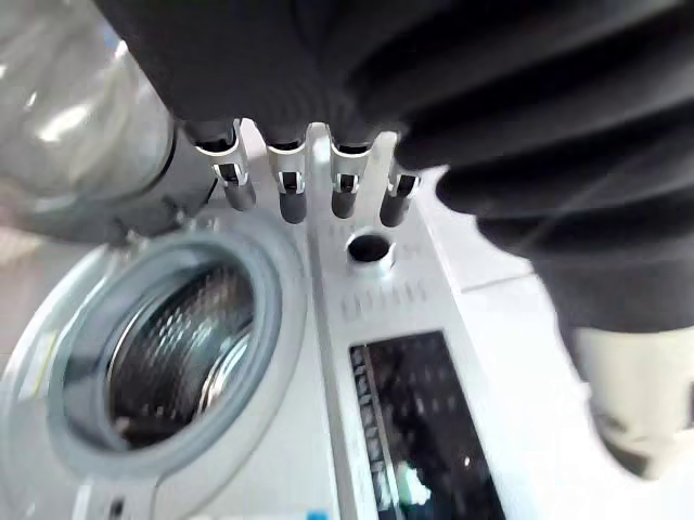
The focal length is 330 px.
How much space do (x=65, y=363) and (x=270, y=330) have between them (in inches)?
13.22

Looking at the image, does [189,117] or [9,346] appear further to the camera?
[9,346]

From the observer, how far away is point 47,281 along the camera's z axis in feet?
1.770

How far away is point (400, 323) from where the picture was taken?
29.6 centimetres

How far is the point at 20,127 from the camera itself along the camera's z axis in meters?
0.315

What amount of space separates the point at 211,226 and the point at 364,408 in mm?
346

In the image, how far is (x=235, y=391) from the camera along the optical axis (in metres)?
0.312

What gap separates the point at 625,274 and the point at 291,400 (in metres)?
0.277

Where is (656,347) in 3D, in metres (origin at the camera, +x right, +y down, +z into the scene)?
(0.073, 0.018, 0.078)

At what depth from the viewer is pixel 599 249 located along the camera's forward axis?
6.1 cm

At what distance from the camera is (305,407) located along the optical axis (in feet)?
0.933

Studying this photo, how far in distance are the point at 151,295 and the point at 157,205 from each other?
0.136 metres

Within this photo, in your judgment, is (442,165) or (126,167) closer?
(442,165)

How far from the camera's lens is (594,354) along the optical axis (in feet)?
0.289

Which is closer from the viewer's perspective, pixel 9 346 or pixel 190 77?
pixel 190 77

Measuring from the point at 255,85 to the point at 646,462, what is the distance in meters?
0.144

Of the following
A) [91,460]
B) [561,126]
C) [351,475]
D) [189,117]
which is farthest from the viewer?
[91,460]

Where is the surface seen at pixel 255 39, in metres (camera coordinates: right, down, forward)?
(-0.016, -0.038, 0.053)

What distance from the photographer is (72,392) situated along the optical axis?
1.390 ft

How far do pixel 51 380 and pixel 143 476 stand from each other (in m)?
0.254

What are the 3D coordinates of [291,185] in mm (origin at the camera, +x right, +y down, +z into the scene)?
(-37, -50, 189)

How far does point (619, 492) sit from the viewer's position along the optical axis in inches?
8.54

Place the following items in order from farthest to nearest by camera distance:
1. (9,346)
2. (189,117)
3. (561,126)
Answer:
(9,346), (189,117), (561,126)
